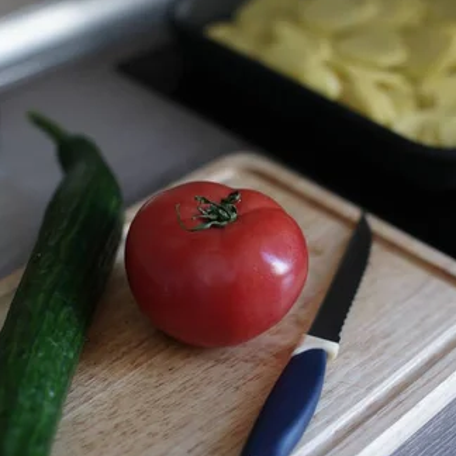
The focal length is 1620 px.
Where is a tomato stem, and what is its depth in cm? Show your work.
Position in the image: (213, 211)
Endpoints: (179, 223), (239, 200)
Span in the image = √((239 - 179)² + (223 - 200)²) = 64 px
Real span ≈ 3.0 cm
Depth = focal length × real span / span in the image = 1620 × 3.0 / 64 = 75.9 cm
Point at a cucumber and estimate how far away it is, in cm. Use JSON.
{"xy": [44, 345], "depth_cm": 72.4}
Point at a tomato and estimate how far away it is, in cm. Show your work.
Position in the image: (214, 262)
Endpoints: (125, 254), (307, 272)
Span in the image = √((307 - 125)² + (272 - 254)²) = 183 px
Real span ≈ 8.5 cm
Depth = focal length × real span / span in the image = 1620 × 8.5 / 183 = 75.2 cm
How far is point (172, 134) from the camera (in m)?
0.987
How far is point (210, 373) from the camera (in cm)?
77.0
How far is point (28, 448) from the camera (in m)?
0.676
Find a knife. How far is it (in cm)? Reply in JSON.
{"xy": [299, 383], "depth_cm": 74.6}
